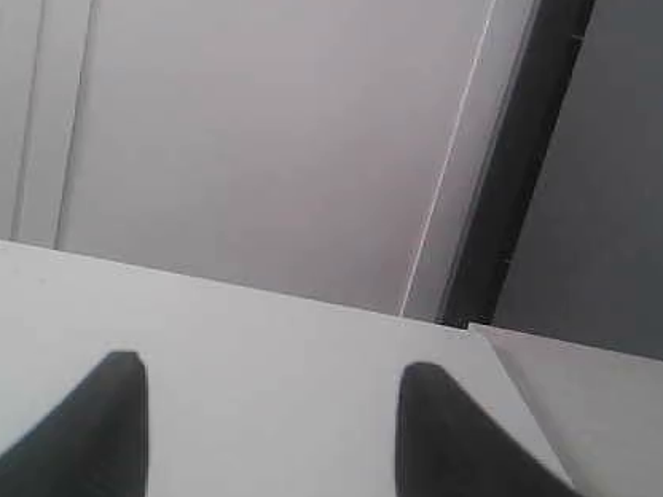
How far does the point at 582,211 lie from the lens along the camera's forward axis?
0.893 metres

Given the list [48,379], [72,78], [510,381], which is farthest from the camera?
[72,78]

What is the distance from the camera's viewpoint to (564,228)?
0.907 metres

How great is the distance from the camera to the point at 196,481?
450 millimetres

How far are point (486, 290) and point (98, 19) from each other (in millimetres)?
546

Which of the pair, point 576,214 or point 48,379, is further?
point 576,214

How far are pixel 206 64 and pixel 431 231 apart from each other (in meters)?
0.327

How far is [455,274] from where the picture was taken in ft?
3.147

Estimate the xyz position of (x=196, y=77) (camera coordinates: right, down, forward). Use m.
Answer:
(-0.149, -0.190, 0.853)

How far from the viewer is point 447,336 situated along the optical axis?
0.730 m

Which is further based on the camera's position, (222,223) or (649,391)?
(222,223)

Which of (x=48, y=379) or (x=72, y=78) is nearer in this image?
(x=48, y=379)

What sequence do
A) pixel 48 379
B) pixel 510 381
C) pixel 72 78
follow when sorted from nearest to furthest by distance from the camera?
1. pixel 48 379
2. pixel 510 381
3. pixel 72 78

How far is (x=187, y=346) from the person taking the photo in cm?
59.9

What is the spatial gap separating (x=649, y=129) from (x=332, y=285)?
387 millimetres

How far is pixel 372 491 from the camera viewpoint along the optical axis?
0.480 m

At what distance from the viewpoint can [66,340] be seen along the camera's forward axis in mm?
588

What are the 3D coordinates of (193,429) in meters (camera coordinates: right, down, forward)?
(-0.087, 0.114, 0.499)

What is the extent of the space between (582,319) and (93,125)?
1.955ft

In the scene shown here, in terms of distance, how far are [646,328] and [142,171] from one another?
1.927 feet

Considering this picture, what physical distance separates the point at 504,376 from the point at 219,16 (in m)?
0.472

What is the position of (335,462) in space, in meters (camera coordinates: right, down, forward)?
(0.002, 0.132, 0.498)

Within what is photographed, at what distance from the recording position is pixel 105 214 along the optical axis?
0.898 m
